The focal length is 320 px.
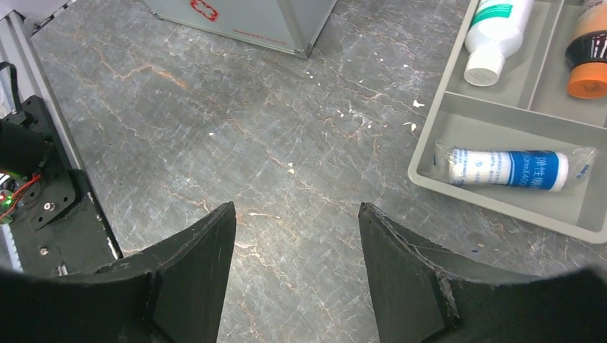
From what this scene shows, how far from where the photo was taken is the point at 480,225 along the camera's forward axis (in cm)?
27.2

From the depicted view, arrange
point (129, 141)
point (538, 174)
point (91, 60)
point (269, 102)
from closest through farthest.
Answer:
point (538, 174), point (269, 102), point (129, 141), point (91, 60)

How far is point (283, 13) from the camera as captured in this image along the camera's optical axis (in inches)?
11.75

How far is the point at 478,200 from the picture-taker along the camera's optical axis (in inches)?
9.72

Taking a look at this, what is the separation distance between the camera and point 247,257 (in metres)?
0.315

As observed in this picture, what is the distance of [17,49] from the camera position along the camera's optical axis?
50.1cm

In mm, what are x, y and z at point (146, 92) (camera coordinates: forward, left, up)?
(410, 206, 104)

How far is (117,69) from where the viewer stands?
43.5 cm

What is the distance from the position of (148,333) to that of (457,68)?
34.0 cm

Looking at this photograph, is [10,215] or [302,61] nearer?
[302,61]

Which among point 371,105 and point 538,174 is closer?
point 538,174

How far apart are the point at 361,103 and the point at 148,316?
0.300 metres

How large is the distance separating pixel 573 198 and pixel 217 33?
1.369ft

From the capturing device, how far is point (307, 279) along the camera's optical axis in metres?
0.295

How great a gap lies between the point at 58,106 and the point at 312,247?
0.423m

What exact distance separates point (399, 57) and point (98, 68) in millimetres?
409

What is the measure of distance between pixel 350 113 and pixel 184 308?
0.279m

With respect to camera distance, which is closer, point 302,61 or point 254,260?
point 254,260

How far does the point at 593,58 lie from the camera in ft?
0.839

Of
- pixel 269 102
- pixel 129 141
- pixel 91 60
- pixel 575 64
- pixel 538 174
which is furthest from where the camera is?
pixel 91 60

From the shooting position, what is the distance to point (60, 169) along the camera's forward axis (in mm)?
392

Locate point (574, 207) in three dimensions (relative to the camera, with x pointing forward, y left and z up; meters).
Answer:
(0.259, -0.223, -0.030)

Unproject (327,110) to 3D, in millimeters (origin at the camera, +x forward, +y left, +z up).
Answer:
(339, -26, 65)
